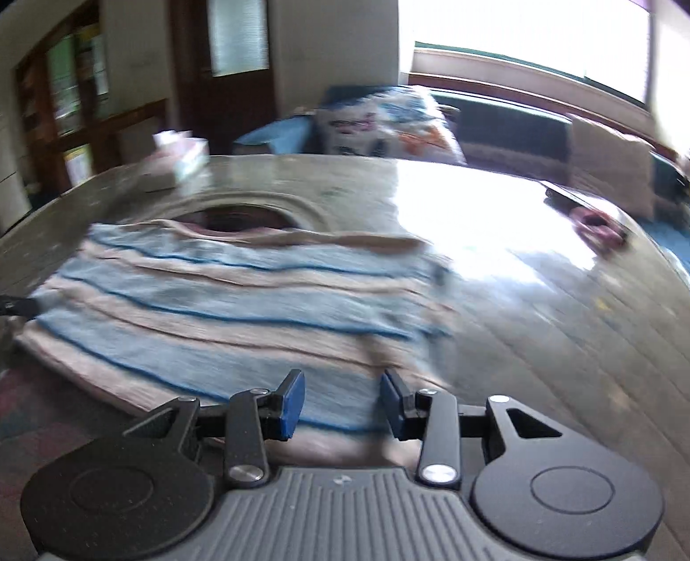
Depth to the point at (140,106), please.
1891 mm
I'd like the distance from the camera to the point at (266,24).
1579 mm
What is the distance between the camera and the point at (314,187)?
436 mm
Is the point at (150,96) nearer to the point the photo was taken from than the point at (553,315)?
no
If you stretched a string from the point at (195,358) straight to the point at (314,187), how long would it be?
302 mm
How much distance separates the camera from the point at (195,358)?
198 mm
What's the 3D distance the point at (266,24) to the point at (150,96)?
1141 mm
